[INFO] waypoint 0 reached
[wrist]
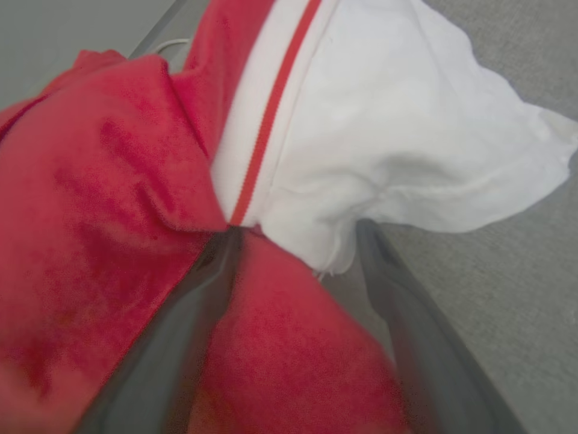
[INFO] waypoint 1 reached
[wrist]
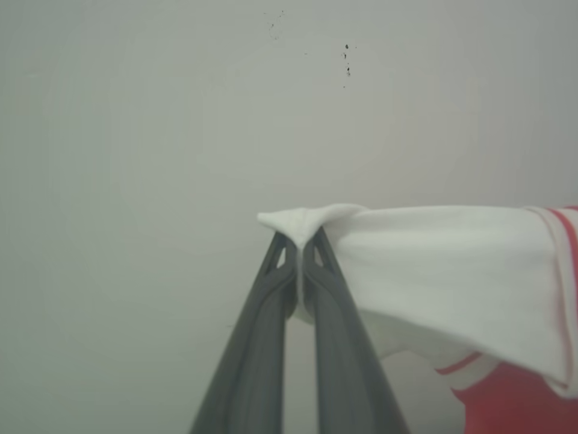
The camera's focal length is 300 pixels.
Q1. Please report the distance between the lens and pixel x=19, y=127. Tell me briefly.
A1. The distance from the camera to pixel x=19, y=127 is 405 mm.

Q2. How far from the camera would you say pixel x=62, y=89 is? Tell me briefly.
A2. Measured from the camera, pixel x=62, y=89 is 396 mm away.

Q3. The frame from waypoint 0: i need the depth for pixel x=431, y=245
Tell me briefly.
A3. From the lens, pixel x=431, y=245 is about 126 mm away.

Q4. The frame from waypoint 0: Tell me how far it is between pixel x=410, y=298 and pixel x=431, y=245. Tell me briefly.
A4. distance from pixel x=410, y=298 to pixel x=431, y=245 is roughly 64 mm

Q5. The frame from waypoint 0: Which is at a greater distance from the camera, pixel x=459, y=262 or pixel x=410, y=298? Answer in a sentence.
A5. Given pixel x=459, y=262 and pixel x=410, y=298, the farther one from the lens is pixel x=459, y=262.

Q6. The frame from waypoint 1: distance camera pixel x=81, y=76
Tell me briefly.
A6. The z-distance from the camera to pixel x=81, y=76 is 394 mm.

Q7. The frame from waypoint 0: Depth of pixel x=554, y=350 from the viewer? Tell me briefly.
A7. Pixel x=554, y=350 lies at roughly 110 mm from the camera.

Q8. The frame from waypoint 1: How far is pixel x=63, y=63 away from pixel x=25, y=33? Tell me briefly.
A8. distance from pixel x=63, y=63 to pixel x=25, y=33 is roughly 60 mm

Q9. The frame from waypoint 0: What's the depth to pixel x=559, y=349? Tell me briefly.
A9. The camera depth at pixel x=559, y=349 is 109 mm.

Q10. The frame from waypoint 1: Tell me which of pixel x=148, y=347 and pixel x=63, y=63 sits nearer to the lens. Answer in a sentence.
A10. Between pixel x=148, y=347 and pixel x=63, y=63, the one that comes first in depth is pixel x=63, y=63.

